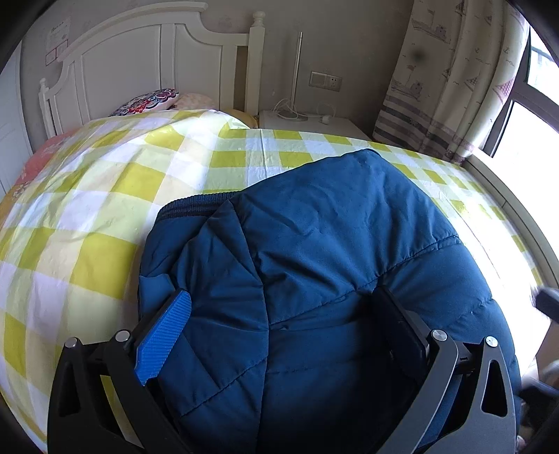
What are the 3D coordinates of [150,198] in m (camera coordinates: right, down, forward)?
(-0.143, -0.035, 0.203)

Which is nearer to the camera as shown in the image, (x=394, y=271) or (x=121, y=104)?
(x=394, y=271)

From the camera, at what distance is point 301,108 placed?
1.02 meters

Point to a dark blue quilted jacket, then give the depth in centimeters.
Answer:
(335, 244), 11.6 centimeters

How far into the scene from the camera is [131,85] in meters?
0.74

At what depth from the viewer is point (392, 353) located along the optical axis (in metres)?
0.08

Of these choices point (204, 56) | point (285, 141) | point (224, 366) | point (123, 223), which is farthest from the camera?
point (204, 56)

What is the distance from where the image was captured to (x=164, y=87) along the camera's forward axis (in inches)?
31.50

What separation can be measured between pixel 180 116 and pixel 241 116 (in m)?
0.64

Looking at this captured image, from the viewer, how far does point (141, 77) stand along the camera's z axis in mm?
724

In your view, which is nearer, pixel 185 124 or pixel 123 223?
pixel 123 223

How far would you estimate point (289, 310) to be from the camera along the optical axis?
0.323 ft

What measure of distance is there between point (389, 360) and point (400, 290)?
0.134ft

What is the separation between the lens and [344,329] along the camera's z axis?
0.318 ft

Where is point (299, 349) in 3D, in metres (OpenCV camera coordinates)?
(0.008, 0.056, 0.091)

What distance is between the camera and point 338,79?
2.980 feet

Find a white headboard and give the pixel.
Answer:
(140, 59)

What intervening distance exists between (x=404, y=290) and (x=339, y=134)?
0.90 m

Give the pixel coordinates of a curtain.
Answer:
(447,77)

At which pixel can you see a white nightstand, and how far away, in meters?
(314,122), 0.926 meters

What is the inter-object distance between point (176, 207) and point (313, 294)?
115 mm
